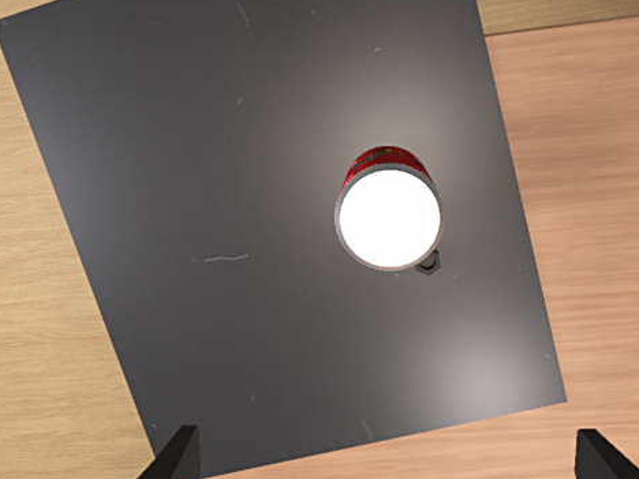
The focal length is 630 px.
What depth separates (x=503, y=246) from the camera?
49.6cm

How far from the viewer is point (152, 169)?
507mm

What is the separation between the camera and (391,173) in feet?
1.21

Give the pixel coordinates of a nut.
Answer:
[430, 268]

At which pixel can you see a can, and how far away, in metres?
(389, 210), 0.374 metres

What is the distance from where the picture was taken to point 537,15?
1.13 metres

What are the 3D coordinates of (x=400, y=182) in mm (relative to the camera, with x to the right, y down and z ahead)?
(48, -34, 369)

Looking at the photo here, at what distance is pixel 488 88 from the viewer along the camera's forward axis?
469mm

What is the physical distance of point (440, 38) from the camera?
0.46 meters

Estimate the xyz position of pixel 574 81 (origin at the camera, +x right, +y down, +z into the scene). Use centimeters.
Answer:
(18.8, -11.7, 46.4)

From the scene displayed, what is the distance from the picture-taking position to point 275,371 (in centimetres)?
53.9

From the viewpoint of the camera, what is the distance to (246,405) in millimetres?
549
